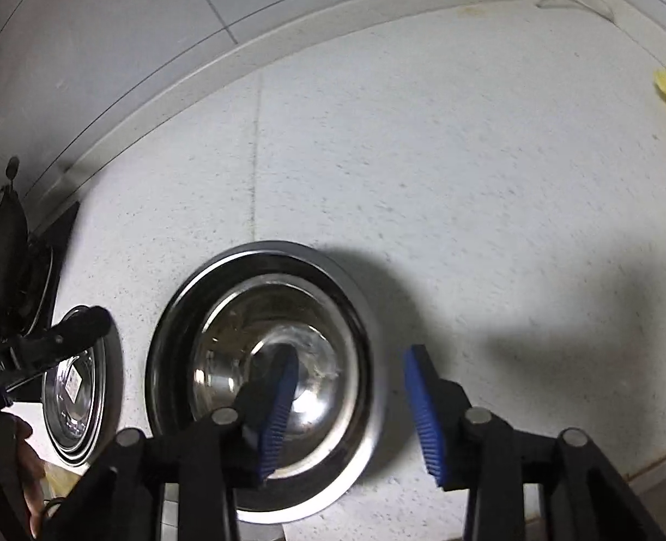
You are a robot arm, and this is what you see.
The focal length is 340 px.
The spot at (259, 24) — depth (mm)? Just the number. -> 383
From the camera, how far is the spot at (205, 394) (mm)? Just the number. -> 218
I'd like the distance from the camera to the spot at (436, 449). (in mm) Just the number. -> 74
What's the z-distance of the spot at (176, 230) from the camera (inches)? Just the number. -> 14
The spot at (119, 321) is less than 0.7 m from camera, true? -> yes
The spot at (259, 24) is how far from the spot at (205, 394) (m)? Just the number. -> 0.47
